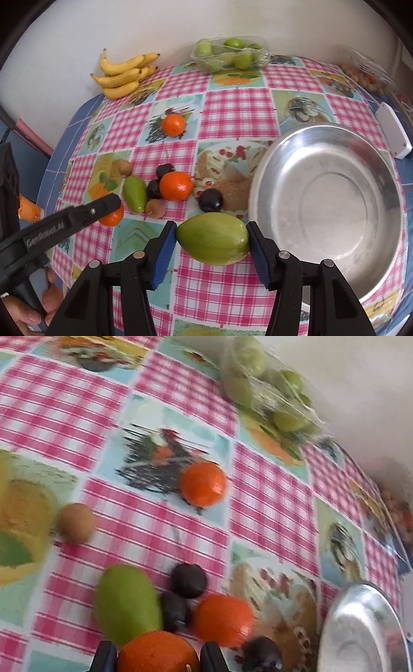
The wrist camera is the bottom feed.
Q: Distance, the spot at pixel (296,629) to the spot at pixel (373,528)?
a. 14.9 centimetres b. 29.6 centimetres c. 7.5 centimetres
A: b
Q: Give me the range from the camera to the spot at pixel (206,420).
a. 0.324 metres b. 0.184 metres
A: a
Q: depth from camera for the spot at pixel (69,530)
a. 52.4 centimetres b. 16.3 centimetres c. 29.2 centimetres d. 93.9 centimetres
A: b
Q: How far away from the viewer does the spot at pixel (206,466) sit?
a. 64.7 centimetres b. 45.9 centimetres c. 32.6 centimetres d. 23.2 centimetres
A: d
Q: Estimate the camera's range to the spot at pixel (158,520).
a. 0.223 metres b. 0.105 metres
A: a
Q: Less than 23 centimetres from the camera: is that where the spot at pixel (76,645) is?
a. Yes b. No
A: a
